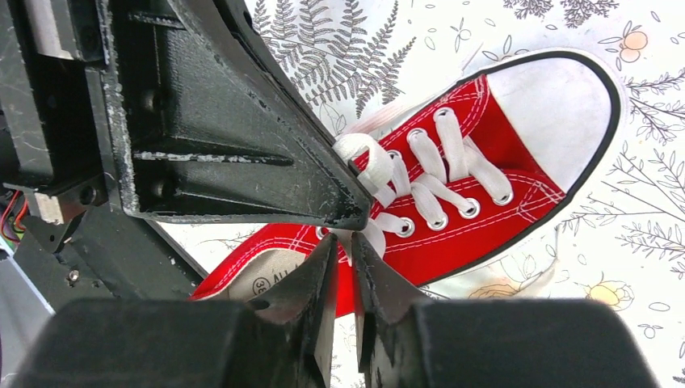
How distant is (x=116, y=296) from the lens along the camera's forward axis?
0.29m

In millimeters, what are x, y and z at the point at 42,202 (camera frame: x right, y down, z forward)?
(-86, 1, 98)

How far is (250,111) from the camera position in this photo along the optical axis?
0.369ft

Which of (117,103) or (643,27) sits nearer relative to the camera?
(117,103)

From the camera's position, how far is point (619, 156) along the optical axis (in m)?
0.18

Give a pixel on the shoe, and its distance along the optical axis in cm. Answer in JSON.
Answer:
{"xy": [485, 179], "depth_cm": 15.9}

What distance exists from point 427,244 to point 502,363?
142 mm

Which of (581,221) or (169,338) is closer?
(169,338)

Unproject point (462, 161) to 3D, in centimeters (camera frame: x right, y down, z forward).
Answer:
(5.4, -1.7, 16.3)

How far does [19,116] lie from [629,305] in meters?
0.26

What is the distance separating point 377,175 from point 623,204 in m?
0.15

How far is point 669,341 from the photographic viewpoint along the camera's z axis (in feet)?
0.57

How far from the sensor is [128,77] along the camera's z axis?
9.9 centimetres

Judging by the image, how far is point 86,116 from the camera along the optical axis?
10.5 cm

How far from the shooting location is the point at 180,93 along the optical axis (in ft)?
0.37

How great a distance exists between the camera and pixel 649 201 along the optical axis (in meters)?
0.18

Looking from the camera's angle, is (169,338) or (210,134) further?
(210,134)

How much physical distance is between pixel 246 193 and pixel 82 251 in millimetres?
272
